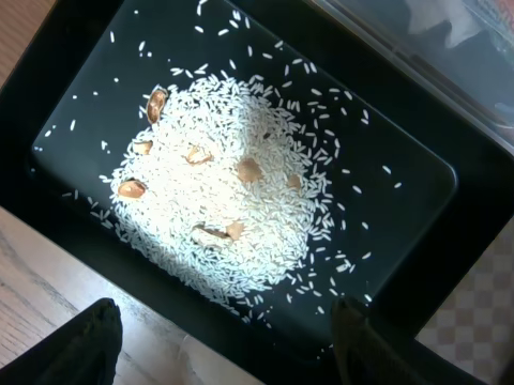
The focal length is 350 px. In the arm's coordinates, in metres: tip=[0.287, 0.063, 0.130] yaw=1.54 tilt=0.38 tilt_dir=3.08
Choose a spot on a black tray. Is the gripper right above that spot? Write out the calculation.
Black tray: at (459, 175)
Spot straight below the gripper: (219, 227)
Offset right in the image ≈ 0.159 m
Offset up in the image ≈ 0.037 m
Image right, in the arm's axes = (cos(yaw), sin(yaw)) = (cos(1.54), sin(1.54)) = (0.031, 1.000)
Image up, in the arm's axes = (-sin(yaw), cos(yaw)) = (-1.000, 0.031)
Move = offset right × image right + offset up × image up = 0.159 × (0.031, 1.000) + 0.037 × (-1.000, 0.031) = (-0.032, 0.160) m
Goal = tip + move = (0.287, 0.063) + (-0.032, 0.160) = (0.255, 0.223) m
Distance to move = √((-0.032)² + 0.160²) = 0.163 m
Lined up (within 0.02 m)? 0.163 ≥ 0.02, so no
